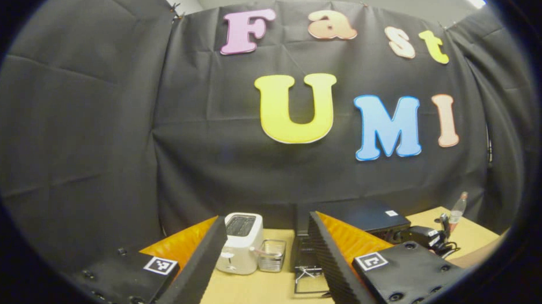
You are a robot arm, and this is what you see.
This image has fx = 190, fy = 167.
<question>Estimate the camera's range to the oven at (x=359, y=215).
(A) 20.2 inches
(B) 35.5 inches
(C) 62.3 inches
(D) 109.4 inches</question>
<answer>A</answer>
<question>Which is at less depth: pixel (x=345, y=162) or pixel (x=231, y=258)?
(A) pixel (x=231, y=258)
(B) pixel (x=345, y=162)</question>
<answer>A</answer>
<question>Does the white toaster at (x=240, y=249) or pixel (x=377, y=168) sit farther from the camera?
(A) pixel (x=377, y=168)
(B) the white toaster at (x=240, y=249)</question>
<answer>A</answer>
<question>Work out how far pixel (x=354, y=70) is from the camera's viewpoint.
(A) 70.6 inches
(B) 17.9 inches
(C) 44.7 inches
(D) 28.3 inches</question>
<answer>D</answer>
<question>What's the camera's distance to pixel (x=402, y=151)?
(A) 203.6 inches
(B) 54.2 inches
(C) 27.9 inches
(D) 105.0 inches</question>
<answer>C</answer>
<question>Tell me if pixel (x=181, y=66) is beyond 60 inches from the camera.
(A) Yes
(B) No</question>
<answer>B</answer>
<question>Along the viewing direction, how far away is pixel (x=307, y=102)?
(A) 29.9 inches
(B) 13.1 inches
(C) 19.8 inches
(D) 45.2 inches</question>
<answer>A</answer>
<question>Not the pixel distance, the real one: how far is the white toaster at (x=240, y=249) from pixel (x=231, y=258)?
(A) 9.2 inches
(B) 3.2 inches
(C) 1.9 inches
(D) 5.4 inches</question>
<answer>C</answer>
